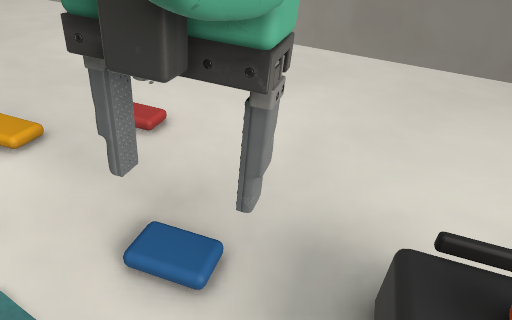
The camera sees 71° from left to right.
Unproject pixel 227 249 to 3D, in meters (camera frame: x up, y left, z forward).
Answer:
(-0.066, 0.021, 0.266)

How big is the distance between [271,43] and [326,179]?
22.0 cm

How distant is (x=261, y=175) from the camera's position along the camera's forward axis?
0.207 meters

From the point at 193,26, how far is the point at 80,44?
67mm

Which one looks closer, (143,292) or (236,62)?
(236,62)

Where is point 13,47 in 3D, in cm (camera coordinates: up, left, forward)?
(18.4, 39.7, 59.1)

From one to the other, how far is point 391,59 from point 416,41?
16.9 centimetres

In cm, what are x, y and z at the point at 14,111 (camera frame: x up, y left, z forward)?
(5.5, 27.4, 41.0)

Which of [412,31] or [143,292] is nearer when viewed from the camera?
[143,292]

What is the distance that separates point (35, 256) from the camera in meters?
0.244

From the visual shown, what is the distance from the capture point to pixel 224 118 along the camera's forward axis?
0.447 meters

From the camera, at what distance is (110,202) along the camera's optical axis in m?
0.297

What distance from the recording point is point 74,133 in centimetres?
38.3

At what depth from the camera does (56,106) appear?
16.95 inches

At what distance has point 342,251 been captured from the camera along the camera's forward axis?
0.275m

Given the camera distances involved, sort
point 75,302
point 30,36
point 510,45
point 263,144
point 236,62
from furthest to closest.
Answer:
point 510,45
point 30,36
point 75,302
point 263,144
point 236,62

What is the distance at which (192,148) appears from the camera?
38.0 cm

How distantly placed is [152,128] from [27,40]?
40.2 centimetres

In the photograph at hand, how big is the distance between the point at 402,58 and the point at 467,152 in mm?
2008

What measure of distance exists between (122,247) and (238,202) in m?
0.098

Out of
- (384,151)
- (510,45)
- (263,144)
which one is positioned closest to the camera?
(263,144)

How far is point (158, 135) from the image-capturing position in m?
0.396

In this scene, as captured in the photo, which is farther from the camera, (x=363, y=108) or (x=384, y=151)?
(x=363, y=108)
